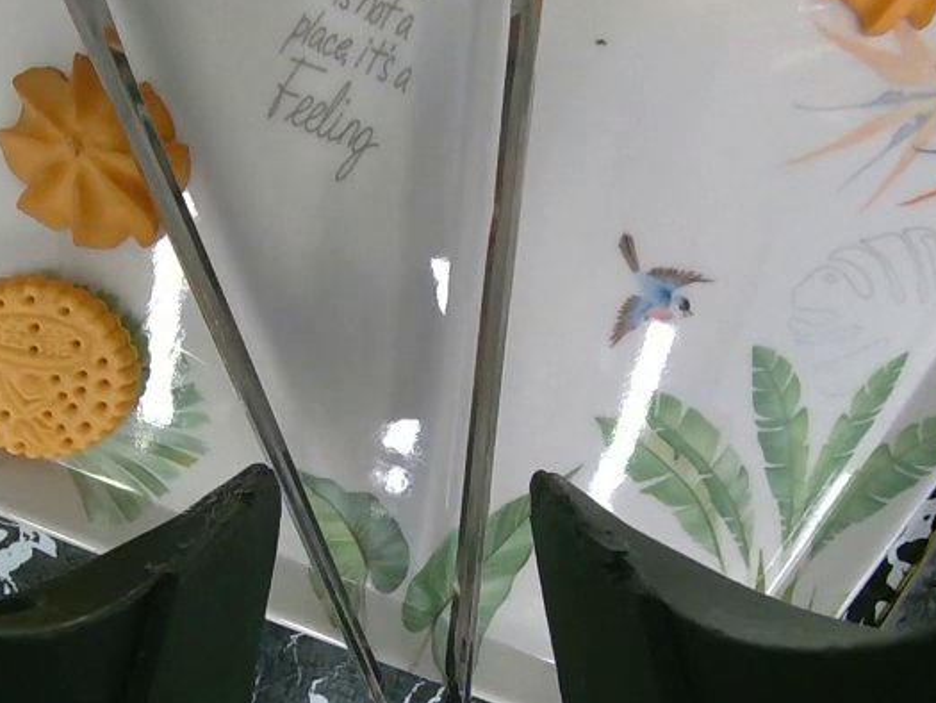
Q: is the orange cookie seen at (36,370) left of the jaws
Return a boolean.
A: true
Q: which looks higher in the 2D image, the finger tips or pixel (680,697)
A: the finger tips
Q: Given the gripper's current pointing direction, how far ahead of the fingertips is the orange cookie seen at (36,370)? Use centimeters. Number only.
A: 3.3
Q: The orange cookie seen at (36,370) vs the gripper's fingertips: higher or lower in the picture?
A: higher
